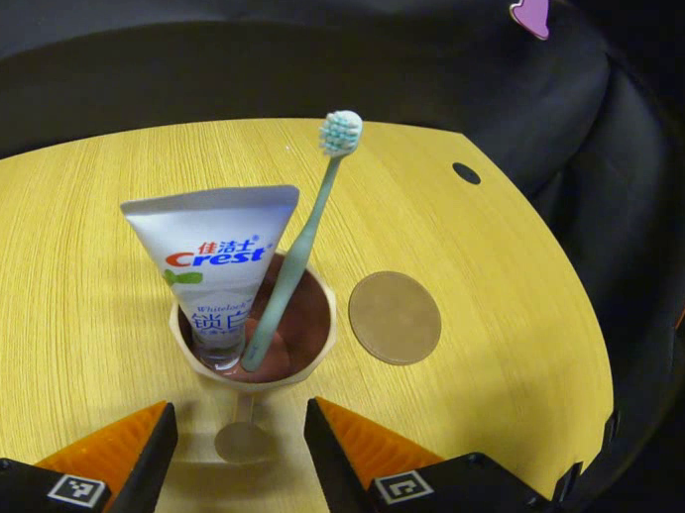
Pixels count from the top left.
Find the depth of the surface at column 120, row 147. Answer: 31.5 centimetres
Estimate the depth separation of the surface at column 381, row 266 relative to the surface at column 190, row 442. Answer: 15.2 centimetres
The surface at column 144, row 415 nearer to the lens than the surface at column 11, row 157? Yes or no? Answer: yes
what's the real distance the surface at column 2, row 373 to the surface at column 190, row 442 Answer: 16.9 centimetres
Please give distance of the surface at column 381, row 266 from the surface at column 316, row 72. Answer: 31.8 centimetres
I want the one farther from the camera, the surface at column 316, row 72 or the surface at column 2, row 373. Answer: the surface at column 316, row 72
